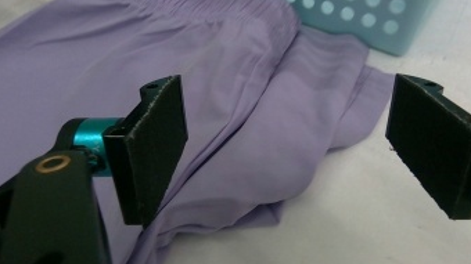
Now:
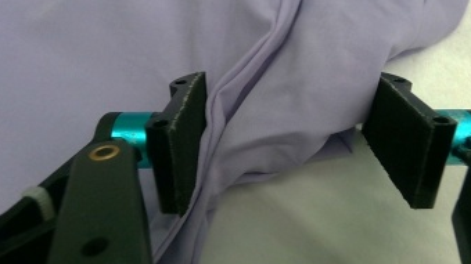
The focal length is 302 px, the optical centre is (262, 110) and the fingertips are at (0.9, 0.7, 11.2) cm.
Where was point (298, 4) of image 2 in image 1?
[253, 106]
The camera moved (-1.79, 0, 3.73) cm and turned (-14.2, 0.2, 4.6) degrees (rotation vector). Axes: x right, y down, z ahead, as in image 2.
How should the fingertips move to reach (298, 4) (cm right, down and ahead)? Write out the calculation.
Same point in image 1: (253, 106)
Lens distortion: small
With the camera's turn undone = (253, 106) rotated by (14.2, -0.2, -4.6) degrees = (248, 30)
Parallax in x = 248 − 298 = -50 px
Pixels from centre = 248 − 262 = -14 px
Depth = (focal length × move right − pixels from centre × move ahead) / parallax = (302 × (-1.79) − (-14) × 3.73) / (-50) = (-540.58 − (-52.22)) / (-50) = -488.36 / (-50) = 9.8 cm
Right of the camera = (x − centre x) × depth / focal length = (298 − 262) × 9.8 / 302 = 1.2 cm
Down from the camera = (y − centre y) × depth / focal length = (4 − 110) × 9.8 / 302 = -3.4 cm
Offset = (right, down, depth) − fingertips = (1.2, -3.4, 9.8) − (0.9, 0.7, 11.2) = (0.3, -4.1, -1.4) cm
Between the fingers? no
